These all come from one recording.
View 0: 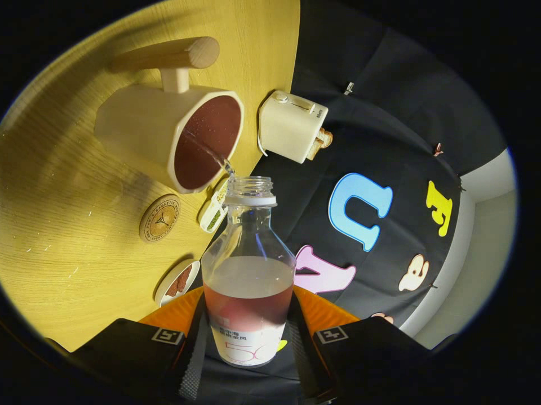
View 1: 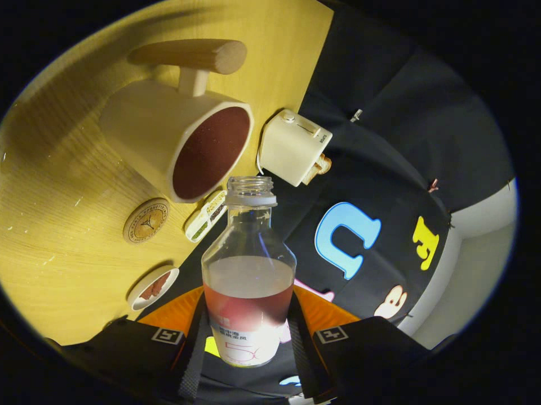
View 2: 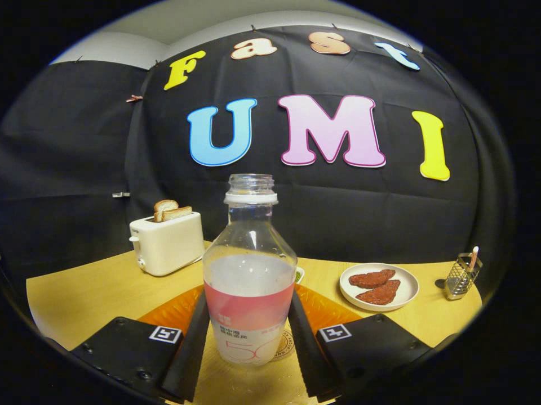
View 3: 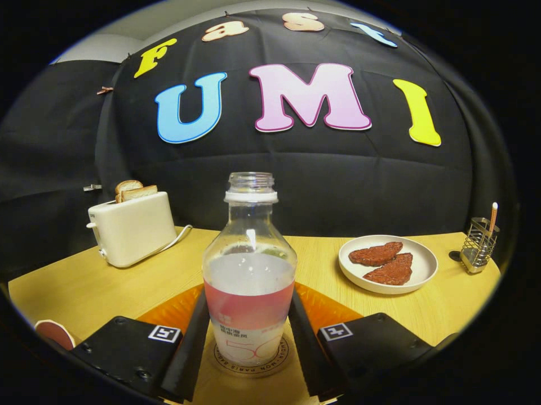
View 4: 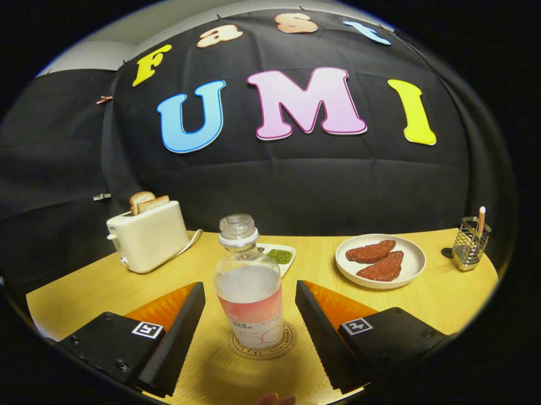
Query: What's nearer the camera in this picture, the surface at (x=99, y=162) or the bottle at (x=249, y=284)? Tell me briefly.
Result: The bottle at (x=249, y=284), it seems.
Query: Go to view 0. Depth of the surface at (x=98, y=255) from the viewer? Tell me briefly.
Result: 5.2 inches, roughly.
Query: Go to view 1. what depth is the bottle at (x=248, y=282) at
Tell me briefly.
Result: About 3.6 inches from the camera.
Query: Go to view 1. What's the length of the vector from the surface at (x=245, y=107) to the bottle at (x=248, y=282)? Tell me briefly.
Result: Around 4.7 inches.
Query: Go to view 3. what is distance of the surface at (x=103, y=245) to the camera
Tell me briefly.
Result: Roughly 10.6 inches from the viewpoint.
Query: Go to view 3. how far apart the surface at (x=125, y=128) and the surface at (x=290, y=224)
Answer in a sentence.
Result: I get 35.5 inches.
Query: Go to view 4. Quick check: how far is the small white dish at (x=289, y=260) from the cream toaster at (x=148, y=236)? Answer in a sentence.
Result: They're about 13.3 inches apart.
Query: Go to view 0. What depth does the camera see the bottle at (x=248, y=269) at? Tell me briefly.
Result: Roughly 3.7 inches from the viewpoint.
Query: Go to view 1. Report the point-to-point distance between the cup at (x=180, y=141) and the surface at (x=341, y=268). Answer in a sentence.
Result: I'd say 30.8 inches.
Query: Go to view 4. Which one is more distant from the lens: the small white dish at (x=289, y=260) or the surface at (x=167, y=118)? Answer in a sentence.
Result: That would be the surface at (x=167, y=118).
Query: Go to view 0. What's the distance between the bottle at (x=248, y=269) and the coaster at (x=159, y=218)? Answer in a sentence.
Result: My estimate is 7.8 inches.
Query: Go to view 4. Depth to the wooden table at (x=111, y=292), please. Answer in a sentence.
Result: It's 10.0 inches away.
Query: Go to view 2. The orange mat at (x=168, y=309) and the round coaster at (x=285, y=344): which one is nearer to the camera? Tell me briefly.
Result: The orange mat, it seems.
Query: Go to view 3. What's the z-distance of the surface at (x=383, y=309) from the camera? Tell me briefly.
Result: 6.8 inches from the camera.
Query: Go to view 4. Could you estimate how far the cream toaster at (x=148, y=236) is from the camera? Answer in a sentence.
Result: It's about 14.4 inches away.
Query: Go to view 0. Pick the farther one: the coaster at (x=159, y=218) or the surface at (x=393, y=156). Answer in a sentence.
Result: I'd go with the surface at (x=393, y=156).
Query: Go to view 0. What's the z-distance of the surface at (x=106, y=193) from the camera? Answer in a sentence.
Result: I'd estimate 5.0 inches.
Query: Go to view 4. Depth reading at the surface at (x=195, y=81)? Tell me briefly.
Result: Approximately 21.1 inches.
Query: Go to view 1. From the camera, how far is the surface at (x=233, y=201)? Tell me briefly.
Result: Roughly 3.9 inches from the viewpoint.
